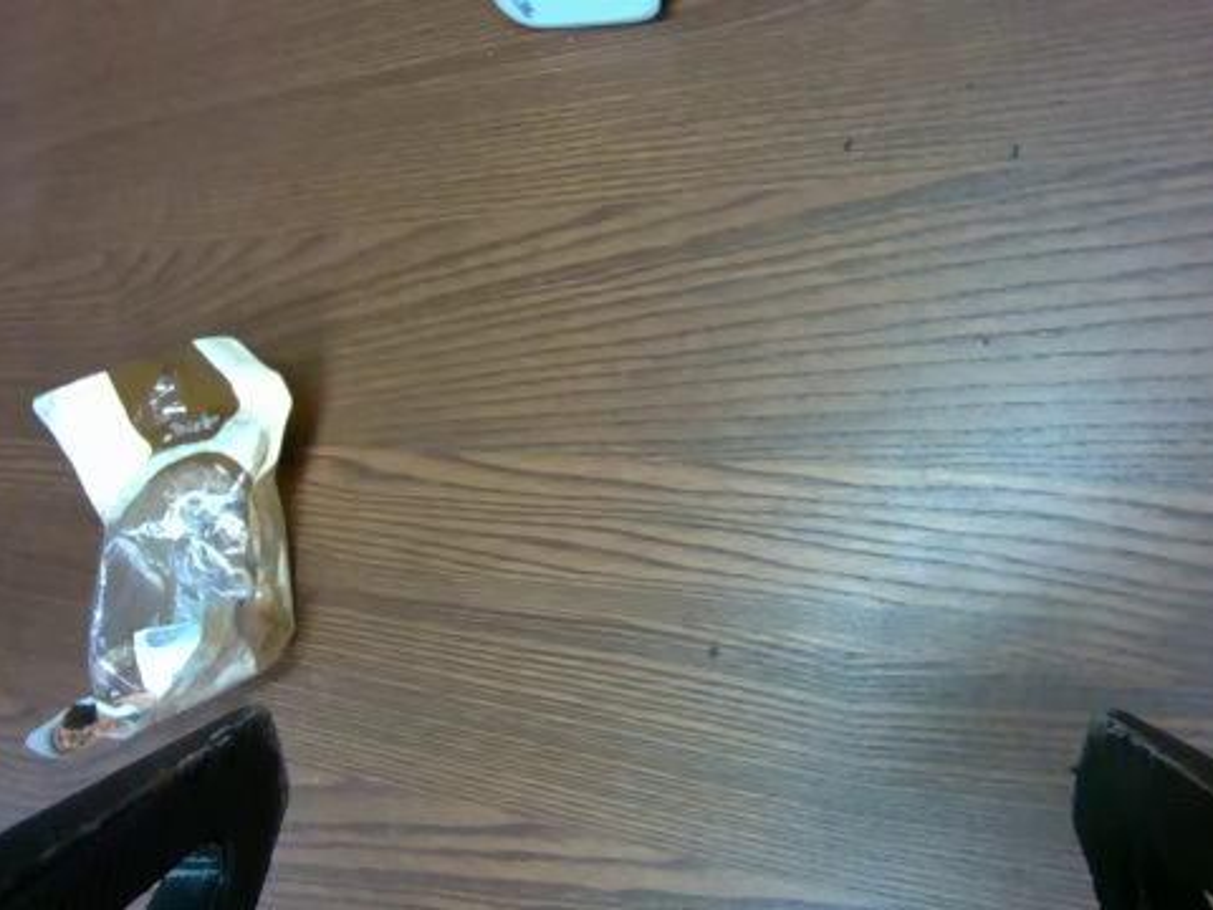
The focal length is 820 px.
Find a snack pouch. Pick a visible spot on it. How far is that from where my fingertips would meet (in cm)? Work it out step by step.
Where the fingertips would meet: at (672, 752), depth ≈ 9.5 cm
Snack pouch: at (162, 425), depth ≈ 42.9 cm
Forward = object depth − fingertip depth = 42.9 − 9.5 = 33.4 cm
Right of the fingertips ≈ -27.0 cm
Down from the fingertips ≈ -4.8 cm
Total distance = √(forward² + right² + down²) = √(33.4² + (-27.0)² + (-4.8)²) = 43.2 cm
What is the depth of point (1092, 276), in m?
0.305
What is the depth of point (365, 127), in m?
0.454
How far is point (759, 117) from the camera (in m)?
0.365
